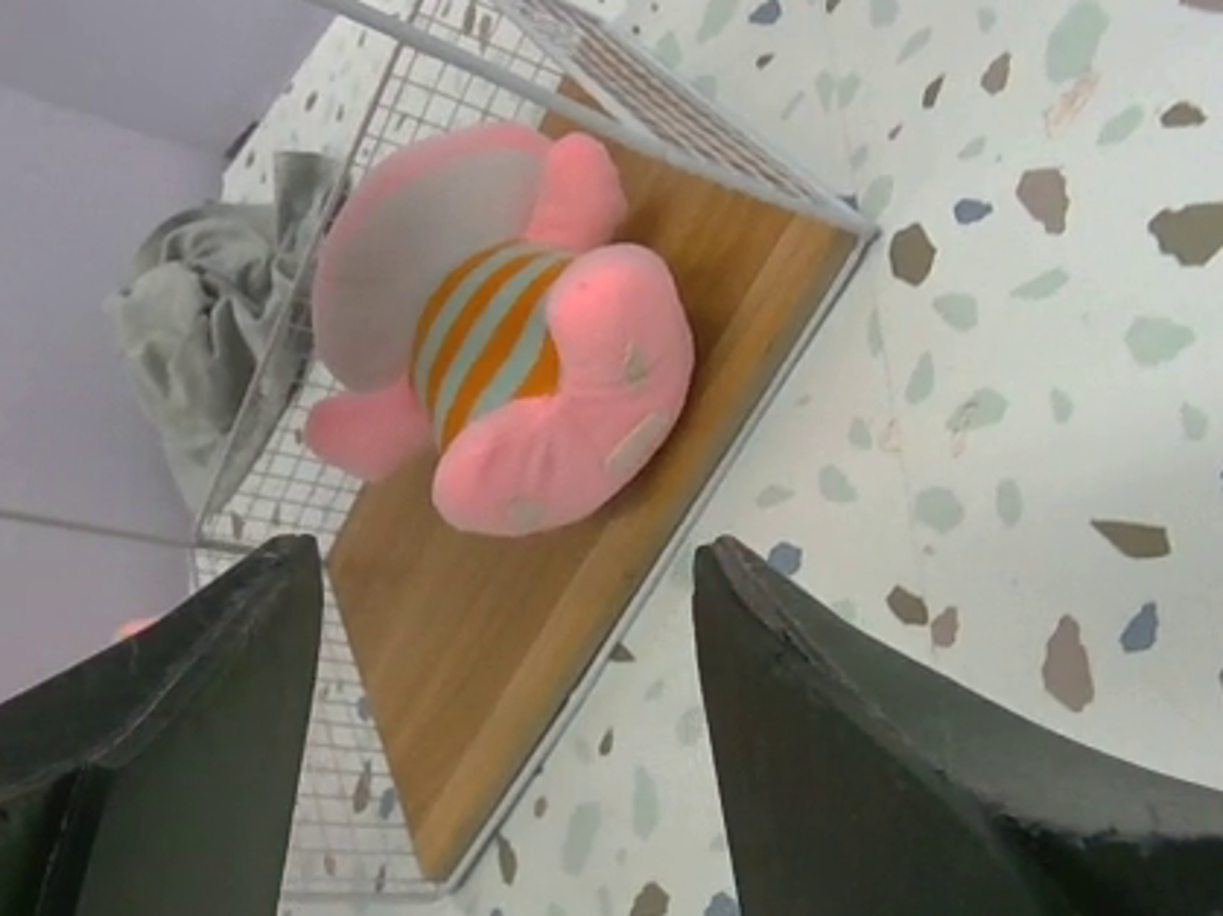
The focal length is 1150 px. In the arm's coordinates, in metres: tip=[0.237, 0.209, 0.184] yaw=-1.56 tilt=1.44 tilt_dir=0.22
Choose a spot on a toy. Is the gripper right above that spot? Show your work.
Toy: pixel (491, 334)
Spot straight below the gripper: (1218, 705)
Error right in the image ≈ -0.140 m
Error up in the image ≈ 0.128 m
Image right, in the arm's axes = (cos(yaw), sin(yaw)) = (cos(-1.56), sin(-1.56)) = (0.011, -1.000)
Image up, in the arm's axes = (-sin(yaw), cos(yaw)) = (1.000, 0.011)
Move = error right × image right + error up × image up = -0.140 × (0.011, -1.000) + 0.128 × (1.000, 0.011) = (0.126, 0.141) m
New position = tip + move = (0.237, 0.209) + (0.126, 0.141) = (0.363, 0.350) m
Length of the move = √(0.126² + 0.141²) = 0.189 m
Lined up (within 0.02 m)? 0.189 ≥ 0.02, so no
